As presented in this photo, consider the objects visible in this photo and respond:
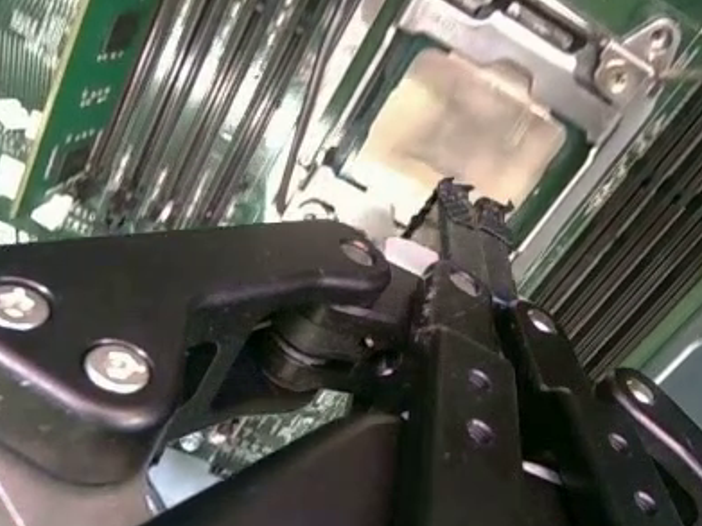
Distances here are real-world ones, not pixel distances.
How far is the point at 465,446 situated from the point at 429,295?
0.131ft

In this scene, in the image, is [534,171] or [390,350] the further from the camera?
[534,171]

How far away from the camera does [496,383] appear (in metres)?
0.093

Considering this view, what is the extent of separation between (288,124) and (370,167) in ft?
0.077

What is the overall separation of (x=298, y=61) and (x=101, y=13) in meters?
0.046

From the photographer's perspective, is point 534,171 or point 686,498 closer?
point 686,498

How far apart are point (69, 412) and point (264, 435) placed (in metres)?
0.181

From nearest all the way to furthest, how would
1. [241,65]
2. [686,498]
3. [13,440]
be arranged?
1. [13,440]
2. [686,498]
3. [241,65]

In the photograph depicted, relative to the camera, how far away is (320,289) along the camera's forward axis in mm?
103

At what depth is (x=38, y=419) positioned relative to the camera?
0.218ft

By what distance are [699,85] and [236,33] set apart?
0.112m

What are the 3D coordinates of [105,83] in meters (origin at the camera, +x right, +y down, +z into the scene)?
(-0.055, -0.040, 0.164)

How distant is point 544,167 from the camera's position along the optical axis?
0.580ft

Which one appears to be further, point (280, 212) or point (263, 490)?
point (280, 212)

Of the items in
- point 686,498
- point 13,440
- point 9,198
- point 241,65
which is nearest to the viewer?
point 13,440

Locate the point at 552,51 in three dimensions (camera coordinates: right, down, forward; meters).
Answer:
(0.047, -0.049, 0.163)

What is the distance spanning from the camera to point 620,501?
0.259 ft

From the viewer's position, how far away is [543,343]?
11.7cm

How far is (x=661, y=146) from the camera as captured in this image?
17.7 centimetres

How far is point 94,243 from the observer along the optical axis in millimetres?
86

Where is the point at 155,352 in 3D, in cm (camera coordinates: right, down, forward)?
(-2.0, 0.9, 7.5)

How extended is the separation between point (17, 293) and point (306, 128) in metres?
0.114

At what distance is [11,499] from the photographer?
65mm
